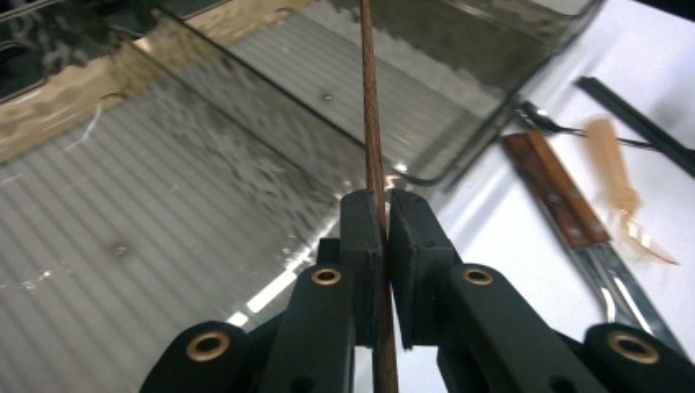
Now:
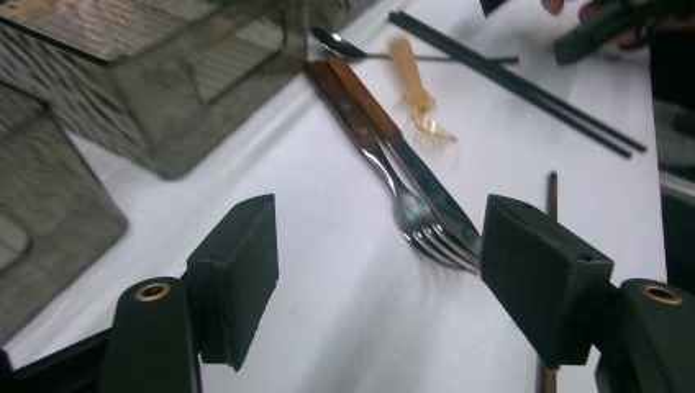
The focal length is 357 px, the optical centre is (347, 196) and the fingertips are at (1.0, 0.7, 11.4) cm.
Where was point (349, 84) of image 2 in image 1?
[554, 171]
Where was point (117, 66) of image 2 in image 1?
[431, 186]
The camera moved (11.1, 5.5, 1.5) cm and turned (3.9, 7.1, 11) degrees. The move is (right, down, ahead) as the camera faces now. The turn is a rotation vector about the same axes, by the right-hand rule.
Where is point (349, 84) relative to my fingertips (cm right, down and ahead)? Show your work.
Match in image 1: (554, 171)
Lens distortion: small
Without the rotation = (554, 171) rotated by (-3.9, -7.1, -11) degrees = (492, 164)
Disparity in x = 492 − 349 = 143 px
Pixels from centre = 492 − 347 = 145 px
Depth = (focal length × move right − pixels from centre × move ahead) / disparity = (357 × 11.1 − 145 × 1.5) / 143 = (3962.7 − 217.5) / 143 = 3745.2 / 143 = 26.2 cm
Right of the camera = (x − centre x) × depth / focal length = (349 − 347) × 26.2 / 357 = 0.1 cm
Down from the camera = (y − centre y) × depth / focal length = (84 − 196) × 26.2 / 357 = -8.2 cm
From the fingertips = (right, down, depth) − fingertips = (0.1, -8.2, 26.2) − (1.0, 0.7, 11.4) = (-0.9, -8.9, 14.8) cm
If I closed now, would that point be between the fingertips? no
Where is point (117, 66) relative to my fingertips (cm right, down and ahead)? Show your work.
Match in image 1: (431, 186)
Lens distortion: small
Without the rotation = (431, 186) rotated by (-3.9, -7.1, -11) degrees = (385, 199)
Disparity in x = 385 − 117 = 268 px
Pixels from centre = 385 − 347 = 38 px
Depth = (focal length × move right − pixels from centre × move ahead) / disparity = (357 × 11.1 − 38 × 1.5) / 268 = (3962.7 − 57) / 268 = 3905.7 / 268 = 14.6 cm
Right of the camera = (x − centre x) × depth / focal length = (117 − 347) × 14.6 / 357 = -9.4 cm
Down from the camera = (y − centre y) × depth / focal length = (66 − 196) × 14.6 / 357 = -5.3 cm
From the fingertips = (right, down, depth) − fingertips = (-9.4, -5.3, 14.6) − (1.0, 0.7, 11.4) = (-10.4, -6.0, 3.2) cm
If I closed now, would that point be between the fingertips? no
